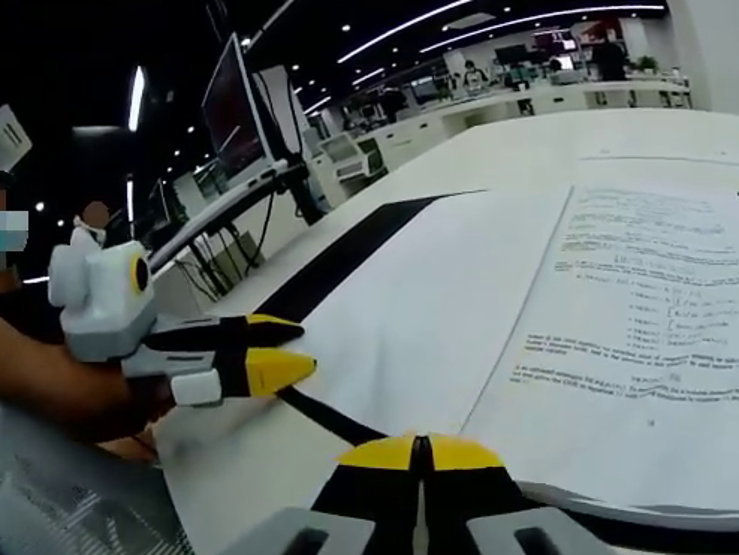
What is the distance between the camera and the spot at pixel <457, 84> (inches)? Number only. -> 191.5
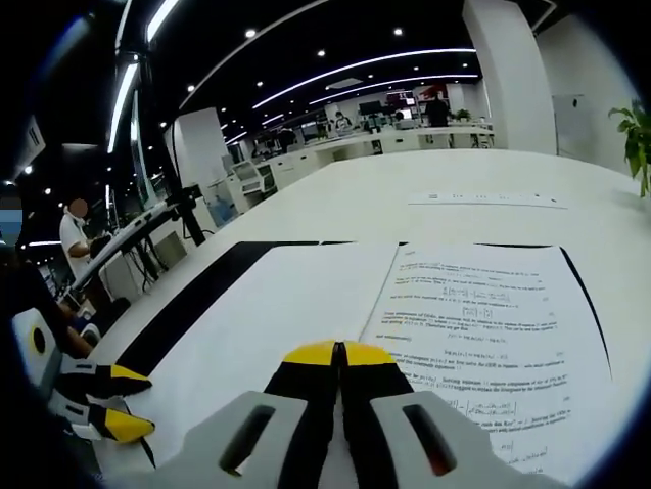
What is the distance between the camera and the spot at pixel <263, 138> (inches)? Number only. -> 193.7
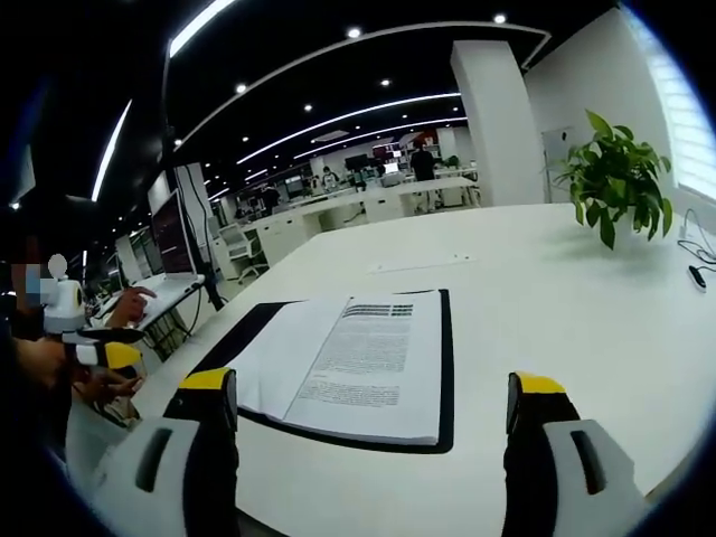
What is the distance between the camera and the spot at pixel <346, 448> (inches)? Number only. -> 7.9
